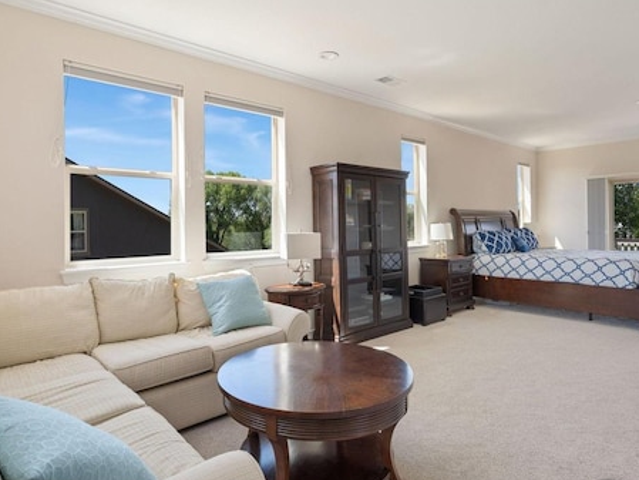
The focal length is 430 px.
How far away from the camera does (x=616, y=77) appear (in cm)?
440

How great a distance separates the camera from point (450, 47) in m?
3.63

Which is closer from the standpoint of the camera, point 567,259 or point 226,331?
point 226,331

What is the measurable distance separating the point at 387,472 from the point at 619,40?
3.70 m

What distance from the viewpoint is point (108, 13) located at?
2.94 meters

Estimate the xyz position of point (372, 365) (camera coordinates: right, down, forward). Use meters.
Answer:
(0.26, 0.62, 2.11)

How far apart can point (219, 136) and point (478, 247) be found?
4.06 metres

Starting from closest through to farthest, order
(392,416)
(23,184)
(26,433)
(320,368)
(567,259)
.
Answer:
(26,433), (392,416), (320,368), (23,184), (567,259)

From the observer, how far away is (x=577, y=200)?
775 centimetres

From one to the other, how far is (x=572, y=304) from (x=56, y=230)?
5.31m

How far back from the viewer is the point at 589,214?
7.60 metres

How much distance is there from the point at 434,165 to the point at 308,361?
14.4 ft

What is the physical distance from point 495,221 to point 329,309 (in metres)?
3.91

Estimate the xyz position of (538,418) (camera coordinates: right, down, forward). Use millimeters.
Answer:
(1279, 1044, 2546)

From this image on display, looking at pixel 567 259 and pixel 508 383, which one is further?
pixel 567 259

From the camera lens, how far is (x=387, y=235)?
184 inches

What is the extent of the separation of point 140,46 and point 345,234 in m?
2.32

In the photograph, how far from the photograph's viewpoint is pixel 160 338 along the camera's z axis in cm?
269

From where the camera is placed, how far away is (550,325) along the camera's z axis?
4.88 meters

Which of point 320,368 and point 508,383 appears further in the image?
point 508,383

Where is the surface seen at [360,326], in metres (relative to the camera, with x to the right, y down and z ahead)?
(0.40, 0.87, 4.27)

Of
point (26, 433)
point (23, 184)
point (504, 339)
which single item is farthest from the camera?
point (504, 339)

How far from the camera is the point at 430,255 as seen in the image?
5.92 meters
